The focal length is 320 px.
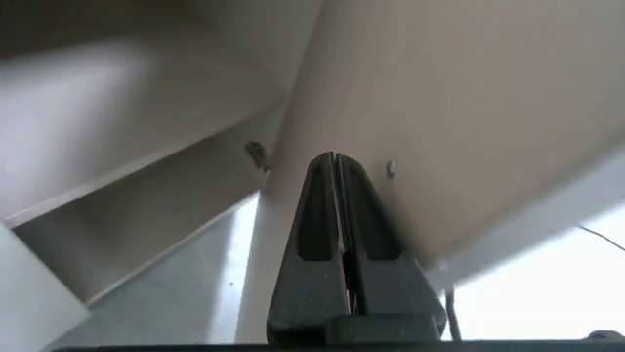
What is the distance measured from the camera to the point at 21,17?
18.83 inches

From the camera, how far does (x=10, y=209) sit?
0.330 metres

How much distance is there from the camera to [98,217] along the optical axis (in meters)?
0.620

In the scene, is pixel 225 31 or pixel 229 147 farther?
pixel 229 147

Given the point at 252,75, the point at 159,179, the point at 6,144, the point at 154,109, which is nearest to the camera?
the point at 6,144

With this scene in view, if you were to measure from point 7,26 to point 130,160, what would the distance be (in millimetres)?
295

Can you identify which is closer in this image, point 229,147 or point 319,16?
point 319,16

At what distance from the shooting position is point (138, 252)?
2.020 feet

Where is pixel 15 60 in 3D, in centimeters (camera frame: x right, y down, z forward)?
(-41.0, -16.3, 43.3)

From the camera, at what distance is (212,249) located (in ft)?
2.602

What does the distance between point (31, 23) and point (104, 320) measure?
546 mm

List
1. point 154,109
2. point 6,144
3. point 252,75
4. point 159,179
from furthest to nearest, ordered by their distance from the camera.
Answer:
point 159,179 > point 252,75 > point 154,109 > point 6,144

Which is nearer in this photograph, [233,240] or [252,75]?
[252,75]

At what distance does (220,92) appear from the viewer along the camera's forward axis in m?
0.530

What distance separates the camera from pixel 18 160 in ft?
1.178

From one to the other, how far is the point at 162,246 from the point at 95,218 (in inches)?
5.48

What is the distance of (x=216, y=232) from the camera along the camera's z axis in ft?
2.706

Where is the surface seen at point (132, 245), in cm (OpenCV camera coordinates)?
(-35.1, 13.2, 61.7)

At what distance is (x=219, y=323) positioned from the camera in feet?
2.324

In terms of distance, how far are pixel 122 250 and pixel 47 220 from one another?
5.61 inches

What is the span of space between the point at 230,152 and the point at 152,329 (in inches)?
16.55

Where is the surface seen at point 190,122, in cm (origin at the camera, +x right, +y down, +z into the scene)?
(-18.2, -8.4, 47.7)

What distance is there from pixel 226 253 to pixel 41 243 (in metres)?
0.366
